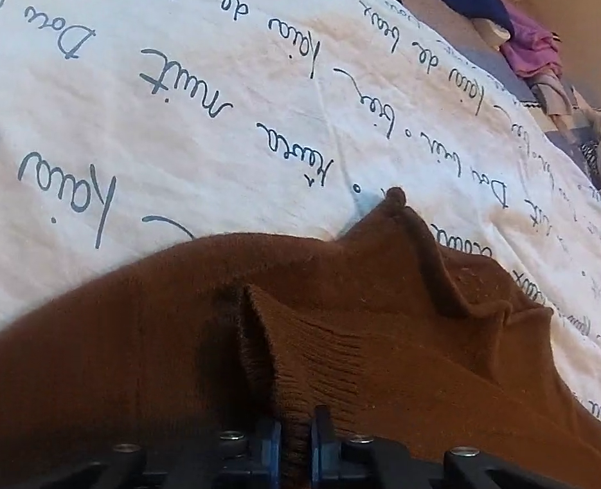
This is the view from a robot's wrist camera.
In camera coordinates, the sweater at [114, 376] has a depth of 12.8 cm.
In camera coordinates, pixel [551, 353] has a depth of 28.7 cm.
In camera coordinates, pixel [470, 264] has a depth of 25.5 cm.
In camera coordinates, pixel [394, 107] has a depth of 28.1 cm.
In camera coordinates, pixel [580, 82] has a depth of 122.8 cm.
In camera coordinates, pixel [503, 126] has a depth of 33.8 cm.
